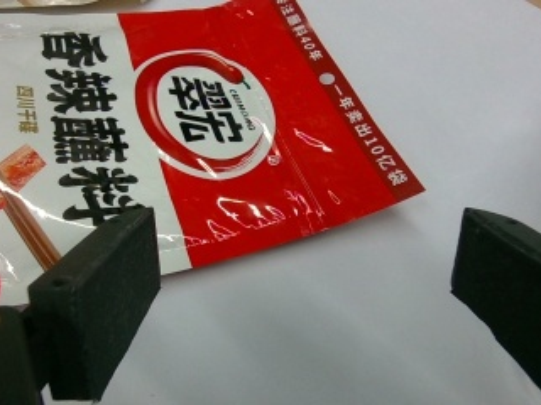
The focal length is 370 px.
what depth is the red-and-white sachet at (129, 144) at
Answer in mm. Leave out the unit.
153
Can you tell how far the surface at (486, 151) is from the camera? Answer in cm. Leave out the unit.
20.5
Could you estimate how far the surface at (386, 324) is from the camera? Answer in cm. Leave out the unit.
13.9
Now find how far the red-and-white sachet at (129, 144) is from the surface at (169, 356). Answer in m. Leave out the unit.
0.086
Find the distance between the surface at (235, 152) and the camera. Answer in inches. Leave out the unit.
6.4
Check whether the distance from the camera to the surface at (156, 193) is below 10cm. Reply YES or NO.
NO.
